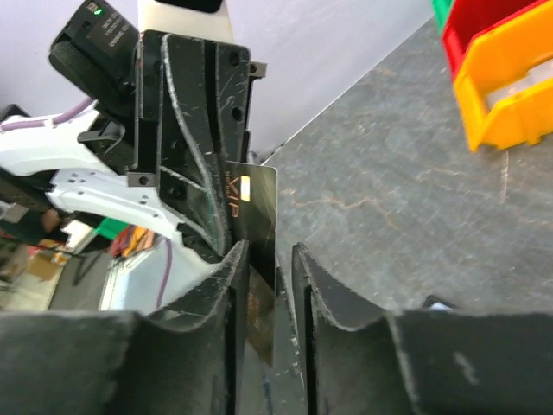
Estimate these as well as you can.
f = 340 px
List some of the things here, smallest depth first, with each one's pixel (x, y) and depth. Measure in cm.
small black object: [432, 301]; 35.3 cm
yellow plastic bin: [503, 86]; 42.5 cm
cardboard box: [41, 265]; 392.5 cm

